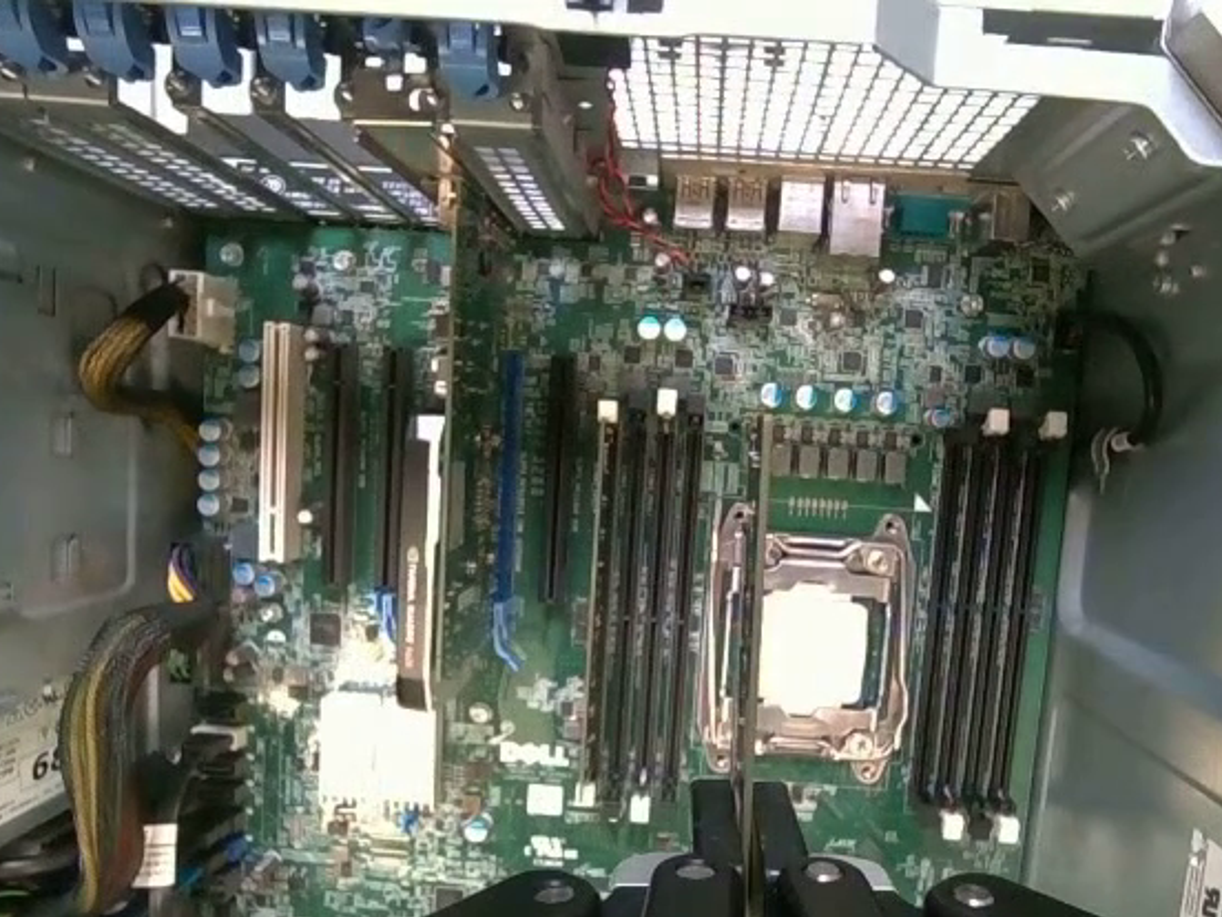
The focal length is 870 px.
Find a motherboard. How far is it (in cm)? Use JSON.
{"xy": [510, 470], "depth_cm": 31.9}
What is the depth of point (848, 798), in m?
0.333
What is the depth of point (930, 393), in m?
0.315
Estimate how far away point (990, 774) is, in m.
0.329
